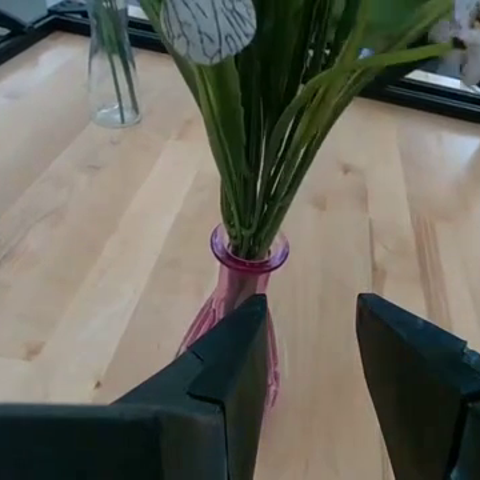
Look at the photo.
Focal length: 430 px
Work out how far left or right the pink vase is from the claw.
=> 2.2 cm to the left
Distance the end effector must still advance to draw even with the pink vase?
=> 7.8 cm
